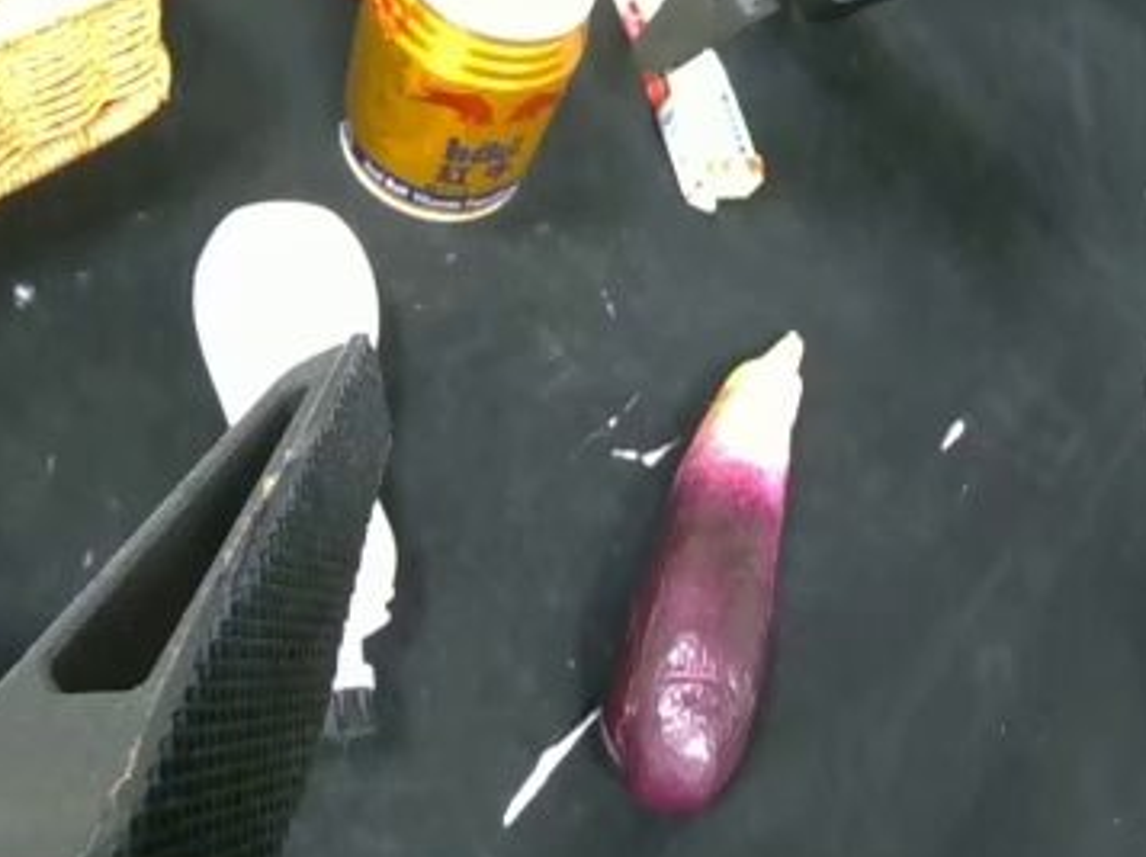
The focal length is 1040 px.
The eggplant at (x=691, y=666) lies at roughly 0.28 m from the camera.
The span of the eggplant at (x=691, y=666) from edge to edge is 0.04 m.
